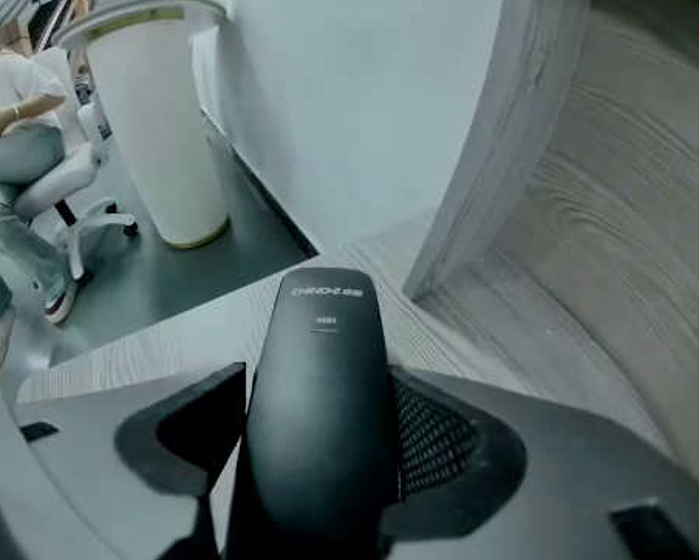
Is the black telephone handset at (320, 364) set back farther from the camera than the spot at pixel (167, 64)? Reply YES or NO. NO
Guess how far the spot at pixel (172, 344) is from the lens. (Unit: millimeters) 130 mm
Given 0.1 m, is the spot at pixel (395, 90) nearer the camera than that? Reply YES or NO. NO
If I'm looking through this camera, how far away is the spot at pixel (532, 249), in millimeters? 199 mm
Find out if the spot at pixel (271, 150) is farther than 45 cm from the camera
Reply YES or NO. YES
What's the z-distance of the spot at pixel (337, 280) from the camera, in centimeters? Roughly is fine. 12 cm
